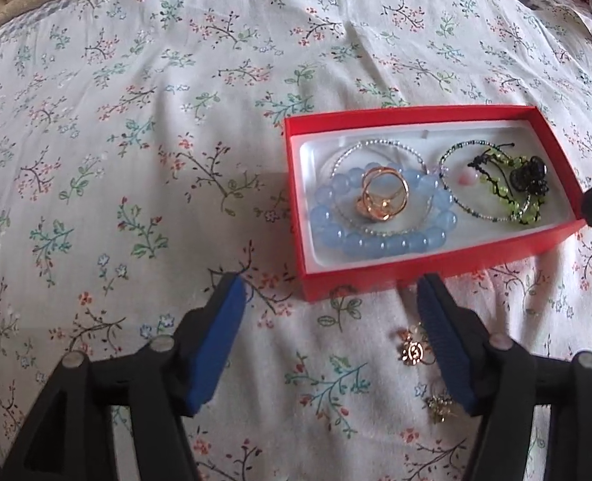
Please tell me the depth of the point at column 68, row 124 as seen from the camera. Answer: around 237 millimetres
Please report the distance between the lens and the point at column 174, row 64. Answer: around 278 millimetres
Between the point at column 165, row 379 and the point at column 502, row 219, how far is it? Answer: around 176 millimetres
